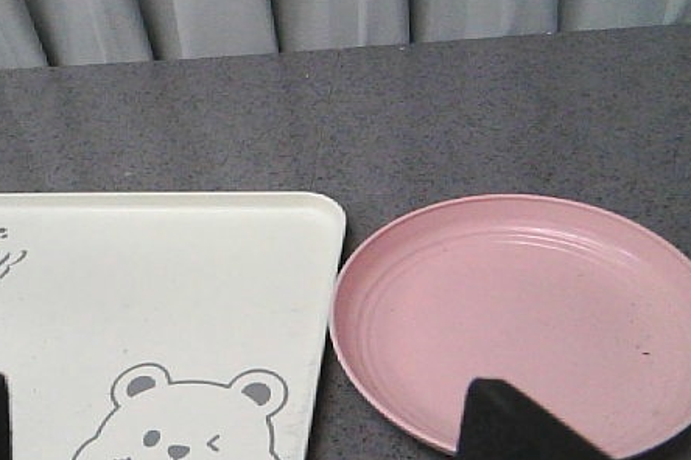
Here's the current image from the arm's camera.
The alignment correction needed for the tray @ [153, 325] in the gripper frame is 0.051 m to the left and 0.154 m down.
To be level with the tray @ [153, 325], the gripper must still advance 0.334 m.
